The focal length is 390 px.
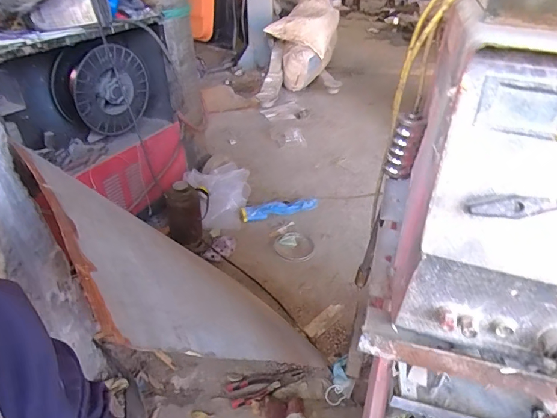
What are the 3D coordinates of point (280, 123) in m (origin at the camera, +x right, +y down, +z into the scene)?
(0.013, -0.522, 2.401)

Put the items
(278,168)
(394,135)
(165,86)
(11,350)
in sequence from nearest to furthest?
(11,350) < (394,135) < (165,86) < (278,168)

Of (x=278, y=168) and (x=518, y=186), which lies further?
(x=278, y=168)

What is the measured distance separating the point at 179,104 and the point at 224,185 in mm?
351

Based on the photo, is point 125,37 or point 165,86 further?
point 165,86

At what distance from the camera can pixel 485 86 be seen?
1.046 ft

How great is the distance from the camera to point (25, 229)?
72.9 cm

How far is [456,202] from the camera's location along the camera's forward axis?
13.12 inches

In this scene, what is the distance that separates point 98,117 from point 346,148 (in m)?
1.240

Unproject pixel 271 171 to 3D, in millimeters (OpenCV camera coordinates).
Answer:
(-33, -181, 1884)

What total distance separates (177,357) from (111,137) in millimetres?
742

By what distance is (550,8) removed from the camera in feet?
1.117

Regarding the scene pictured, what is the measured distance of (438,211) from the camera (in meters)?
0.337

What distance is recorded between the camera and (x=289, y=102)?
103.81 inches

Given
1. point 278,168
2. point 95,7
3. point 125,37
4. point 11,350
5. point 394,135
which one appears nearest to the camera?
point 11,350

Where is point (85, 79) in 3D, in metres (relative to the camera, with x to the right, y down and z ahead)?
(-0.578, -0.387, 1.174)

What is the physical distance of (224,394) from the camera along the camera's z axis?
0.966m

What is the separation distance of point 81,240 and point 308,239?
0.989m

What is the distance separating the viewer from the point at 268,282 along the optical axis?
127.9 centimetres

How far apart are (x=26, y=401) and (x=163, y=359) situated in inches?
34.09

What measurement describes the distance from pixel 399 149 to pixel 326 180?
117.4cm

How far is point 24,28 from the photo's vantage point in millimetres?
1058
